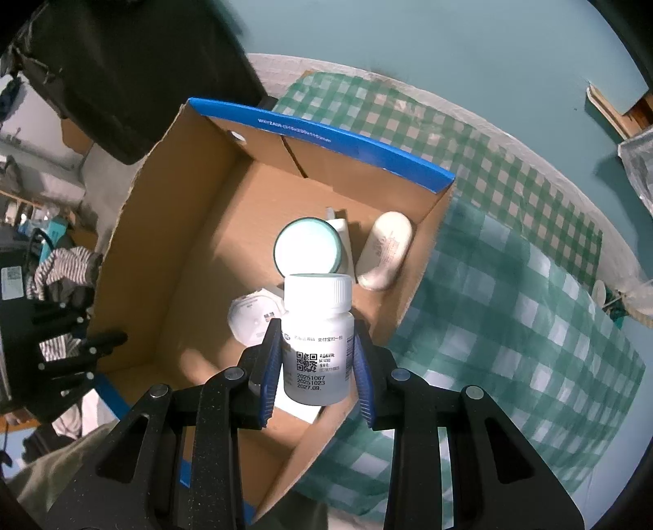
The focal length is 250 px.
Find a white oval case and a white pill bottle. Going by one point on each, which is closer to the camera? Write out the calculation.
White oval case: pixel (386, 256), depth: about 20.9 cm
White pill bottle: pixel (318, 342), depth: about 9.2 cm
Compare the depths: 9.2 < 20.9
Closer to the camera: white pill bottle
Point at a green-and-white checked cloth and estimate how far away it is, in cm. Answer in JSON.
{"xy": [509, 285], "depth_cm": 20.5}
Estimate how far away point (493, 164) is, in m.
0.512
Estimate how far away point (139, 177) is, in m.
0.166
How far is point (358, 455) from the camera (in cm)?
21.3
